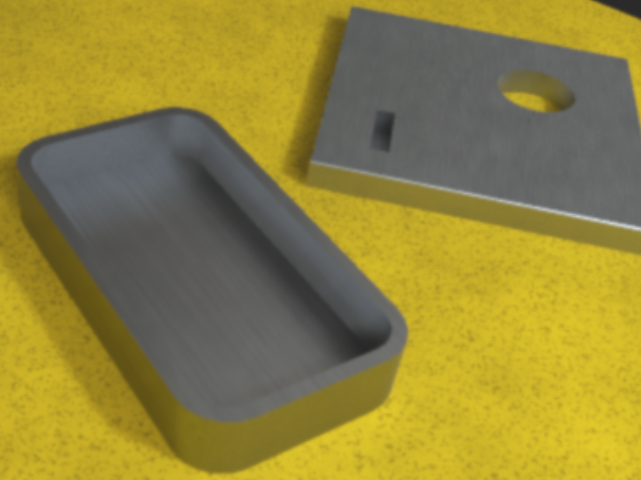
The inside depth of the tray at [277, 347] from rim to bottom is 23 millimeters.
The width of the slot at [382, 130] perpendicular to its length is 10 millimeters.
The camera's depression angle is 40°.
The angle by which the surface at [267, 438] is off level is 90°.
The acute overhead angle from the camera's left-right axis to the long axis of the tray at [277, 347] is 55°.
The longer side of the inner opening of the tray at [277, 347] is 164 millimeters.
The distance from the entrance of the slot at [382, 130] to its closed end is 13 millimeters.
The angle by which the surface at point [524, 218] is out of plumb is 0°.
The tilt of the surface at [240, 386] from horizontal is 0°.
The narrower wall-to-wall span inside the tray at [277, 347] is 85 millimeters.
